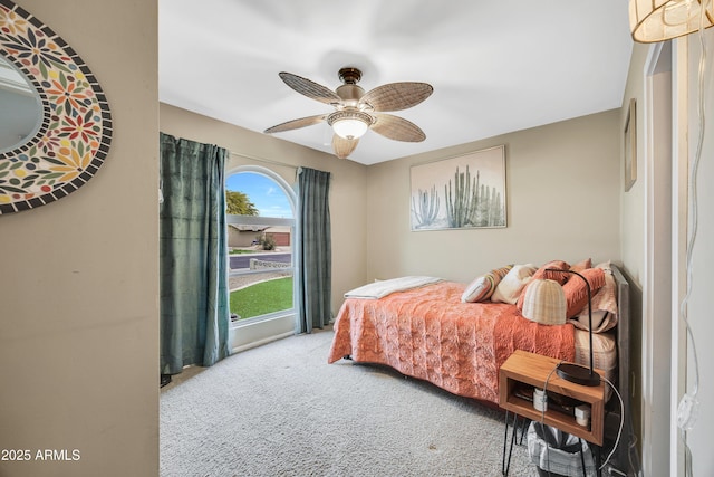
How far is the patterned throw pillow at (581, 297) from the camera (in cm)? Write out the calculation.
Edge pixels: (604, 272), (566, 317)
Actual span ≈ 37.1 cm
Span in pixels = sqrt((604 - 566)^2 + (317 - 272)^2) = 59 px
Focal length ≈ 280 px
Distance = focal length * actual span / span in pixels = 280 * 37.1 / 59 = 176.1 cm
